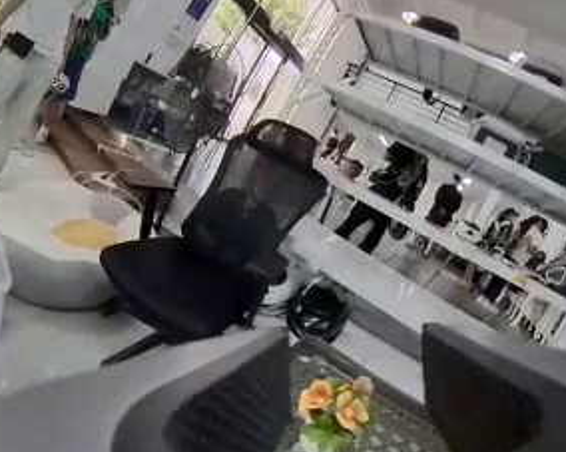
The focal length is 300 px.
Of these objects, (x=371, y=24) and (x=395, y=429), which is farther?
(x=371, y=24)

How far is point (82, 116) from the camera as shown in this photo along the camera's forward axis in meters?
3.244

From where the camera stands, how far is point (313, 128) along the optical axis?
6.966 m

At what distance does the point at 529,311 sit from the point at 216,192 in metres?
4.299

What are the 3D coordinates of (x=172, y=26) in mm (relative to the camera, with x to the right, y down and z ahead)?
(-1641, -2623, 3578)

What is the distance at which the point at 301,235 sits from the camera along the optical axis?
5.338 ft

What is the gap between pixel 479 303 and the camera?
3.594m

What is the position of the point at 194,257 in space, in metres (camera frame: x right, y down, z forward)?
(-0.387, 0.141, 1.337)

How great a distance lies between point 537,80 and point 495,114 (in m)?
0.608

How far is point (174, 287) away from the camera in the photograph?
1094 mm

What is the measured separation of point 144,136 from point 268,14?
11.409 feet

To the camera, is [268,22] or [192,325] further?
[268,22]

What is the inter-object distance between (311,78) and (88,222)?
4.694ft

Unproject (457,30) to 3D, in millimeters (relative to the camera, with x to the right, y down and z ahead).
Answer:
(920, -1076, 1234)

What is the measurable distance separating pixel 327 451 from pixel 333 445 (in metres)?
0.012

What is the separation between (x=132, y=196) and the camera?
2398 millimetres

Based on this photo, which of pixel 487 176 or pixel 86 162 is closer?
pixel 487 176

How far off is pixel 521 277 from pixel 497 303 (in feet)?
11.360

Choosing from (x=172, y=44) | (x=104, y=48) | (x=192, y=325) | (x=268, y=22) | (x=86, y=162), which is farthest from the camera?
(x=268, y=22)

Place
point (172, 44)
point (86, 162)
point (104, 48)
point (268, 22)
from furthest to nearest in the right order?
point (268, 22) → point (172, 44) → point (104, 48) → point (86, 162)

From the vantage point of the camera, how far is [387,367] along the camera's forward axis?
1605mm

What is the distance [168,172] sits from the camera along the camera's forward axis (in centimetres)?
310.3

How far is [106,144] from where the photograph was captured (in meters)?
2.887
